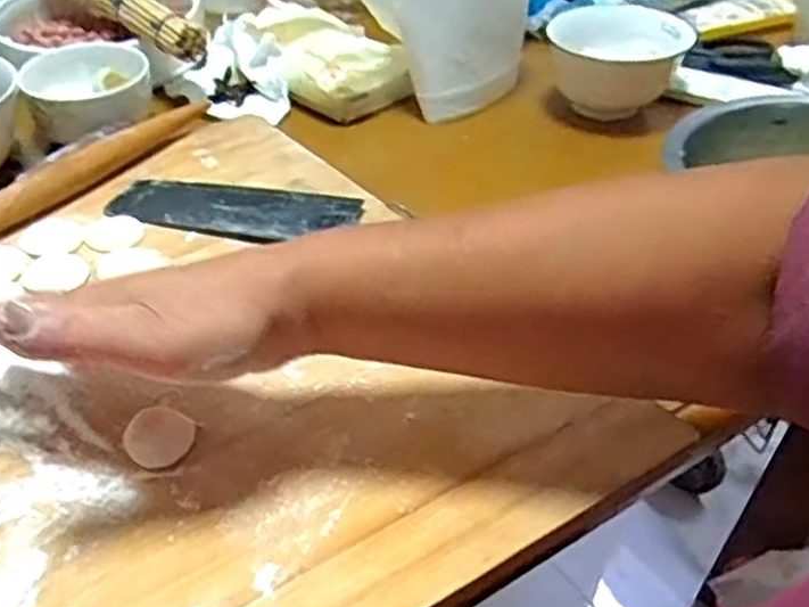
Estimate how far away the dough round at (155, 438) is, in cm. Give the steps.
Edge pixels: (121, 437), (196, 437)
Actual span ≈ 3.8 cm
Apparent span = 196 - 121 = 75 px
Focal length ≈ 810 px
Distance = focal length × actual span / apparent span = 810 × 3.8 / 75 = 41.0 cm
